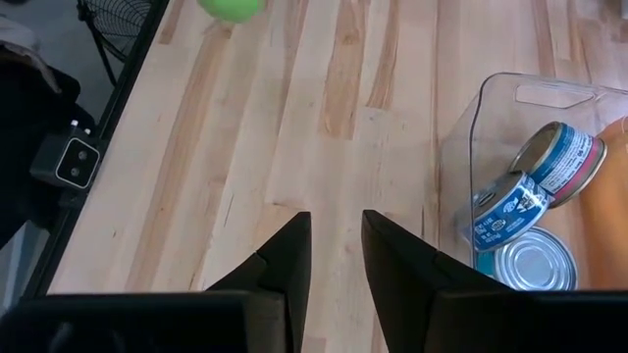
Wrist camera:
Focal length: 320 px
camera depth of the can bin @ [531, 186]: 27.9 cm.
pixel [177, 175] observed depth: 35.3 cm.
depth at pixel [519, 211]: 27.0 cm.
